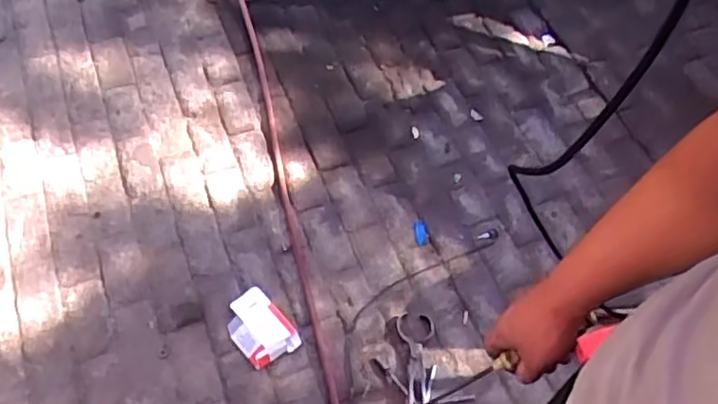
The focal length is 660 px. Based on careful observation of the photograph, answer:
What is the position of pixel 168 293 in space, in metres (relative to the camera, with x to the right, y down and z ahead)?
(-0.482, 0.231, 1.655)

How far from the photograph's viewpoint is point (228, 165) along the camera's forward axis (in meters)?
1.909

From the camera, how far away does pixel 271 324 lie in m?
1.596

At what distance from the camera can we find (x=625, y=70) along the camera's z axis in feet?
7.564

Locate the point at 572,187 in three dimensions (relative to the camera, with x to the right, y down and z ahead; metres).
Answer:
(0.627, -0.043, 1.924)

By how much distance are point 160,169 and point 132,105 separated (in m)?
0.291

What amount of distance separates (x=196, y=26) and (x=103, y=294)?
99.7 cm

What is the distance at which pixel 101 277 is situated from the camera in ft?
5.498

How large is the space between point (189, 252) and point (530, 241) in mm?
920

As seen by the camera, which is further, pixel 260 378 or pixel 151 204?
pixel 151 204

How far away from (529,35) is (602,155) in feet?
1.972

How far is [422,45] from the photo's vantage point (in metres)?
2.245

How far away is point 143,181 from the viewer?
6.067 ft

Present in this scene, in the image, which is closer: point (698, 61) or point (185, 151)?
point (185, 151)

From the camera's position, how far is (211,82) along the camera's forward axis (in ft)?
6.841

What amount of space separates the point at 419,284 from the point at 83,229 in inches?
35.48

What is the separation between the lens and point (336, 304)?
65.61 inches

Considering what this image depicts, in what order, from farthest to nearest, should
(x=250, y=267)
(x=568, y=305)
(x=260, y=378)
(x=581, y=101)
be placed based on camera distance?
(x=581, y=101) > (x=250, y=267) > (x=260, y=378) > (x=568, y=305)

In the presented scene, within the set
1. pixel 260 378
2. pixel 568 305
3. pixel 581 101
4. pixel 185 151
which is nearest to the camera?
pixel 568 305

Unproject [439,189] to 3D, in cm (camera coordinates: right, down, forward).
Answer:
(23.5, -3.7, 190.2)

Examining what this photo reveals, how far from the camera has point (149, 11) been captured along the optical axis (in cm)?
224.8

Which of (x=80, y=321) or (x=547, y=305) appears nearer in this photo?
(x=547, y=305)

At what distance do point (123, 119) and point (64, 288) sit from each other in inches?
22.76
